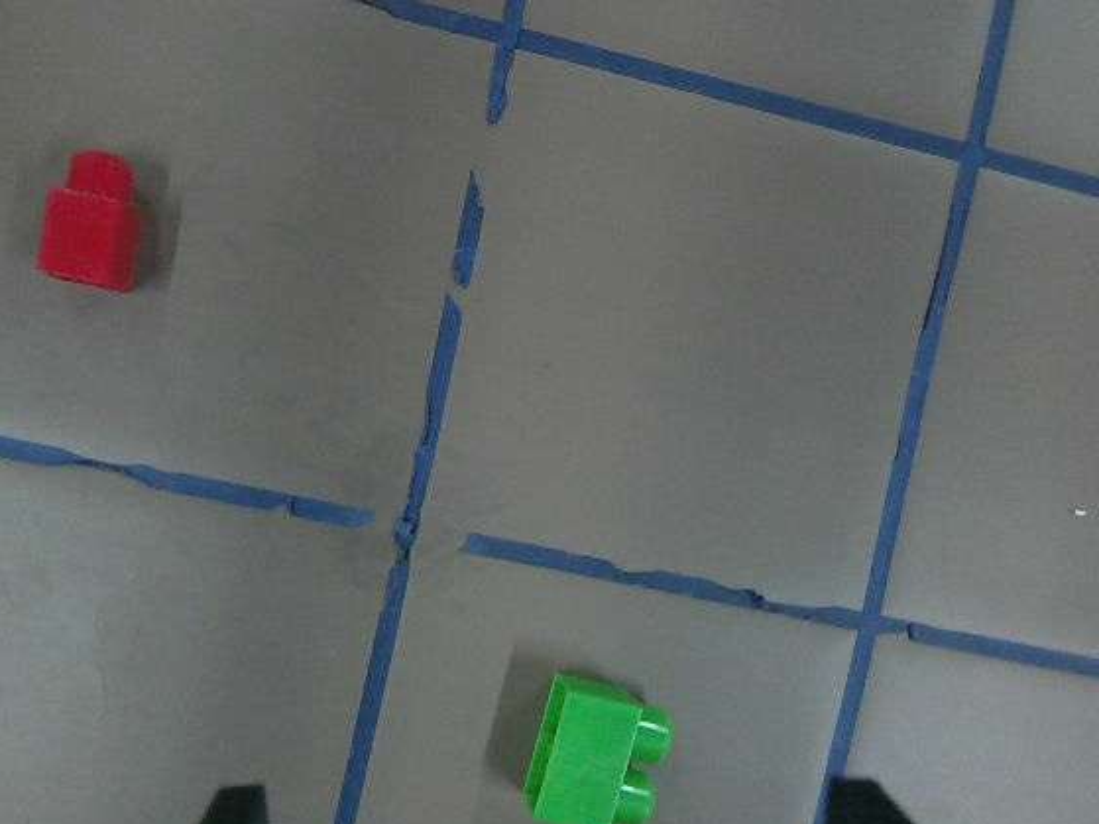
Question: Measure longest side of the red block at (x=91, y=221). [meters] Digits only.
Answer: 0.060

